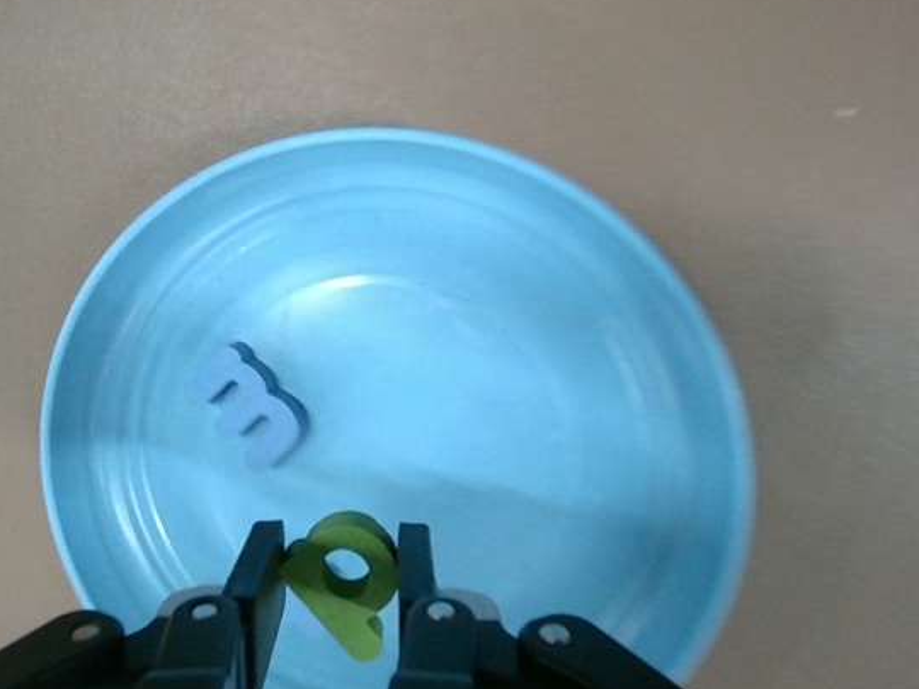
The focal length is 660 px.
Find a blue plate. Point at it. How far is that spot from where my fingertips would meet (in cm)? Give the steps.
Where the fingertips would meet: pixel (338, 584), depth ≈ 16.4 cm
Blue plate: pixel (513, 380), depth ≈ 19.0 cm
Ahead = object depth - fingertip depth = 19.0 - 16.4 = 2.6 cm
Right of the fingertips ≈ 4.9 cm
Down from the fingertips ≈ -4.9 cm
Straight-line distance = √(ahead² + right² + down²) = √(2.6² + 4.9² + (-4.9)²) = 7.4 cm
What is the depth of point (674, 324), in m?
0.167
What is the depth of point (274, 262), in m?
0.192
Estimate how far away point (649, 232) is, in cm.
18.4
